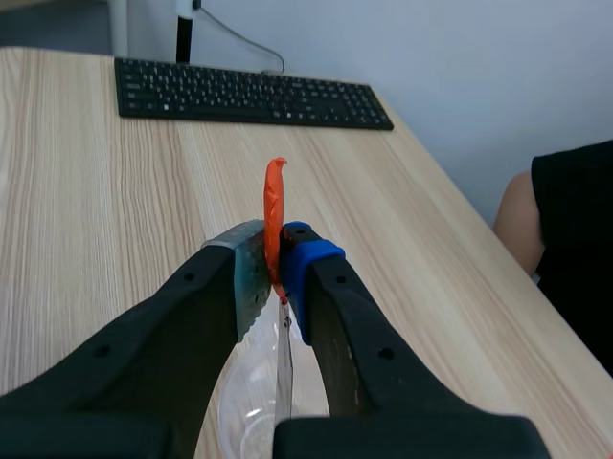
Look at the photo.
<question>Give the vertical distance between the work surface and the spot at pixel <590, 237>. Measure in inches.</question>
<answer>~1.7 in</answer>
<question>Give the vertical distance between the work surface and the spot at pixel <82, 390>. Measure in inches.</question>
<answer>~9.4 in</answer>
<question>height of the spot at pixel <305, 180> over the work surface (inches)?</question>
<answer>~0.0 in</answer>
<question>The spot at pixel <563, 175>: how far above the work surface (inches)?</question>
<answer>~3.4 in</answer>
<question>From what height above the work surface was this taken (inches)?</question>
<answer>~11.9 in</answer>
